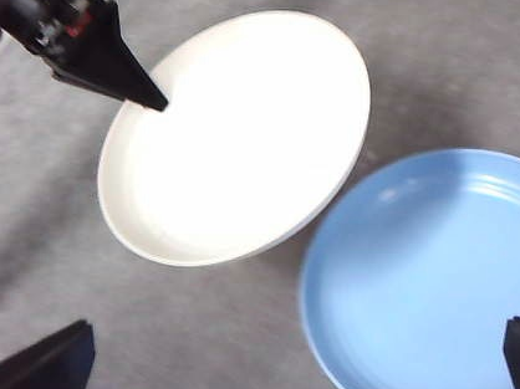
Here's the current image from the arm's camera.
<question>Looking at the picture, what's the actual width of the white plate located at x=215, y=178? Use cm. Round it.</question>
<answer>Edge to edge, the white plate located at x=215, y=178 spans 19cm.</answer>
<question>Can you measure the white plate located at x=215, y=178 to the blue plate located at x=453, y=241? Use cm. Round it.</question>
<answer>The straight-line distance between the white plate located at x=215, y=178 and the blue plate located at x=453, y=241 is 17cm.</answer>
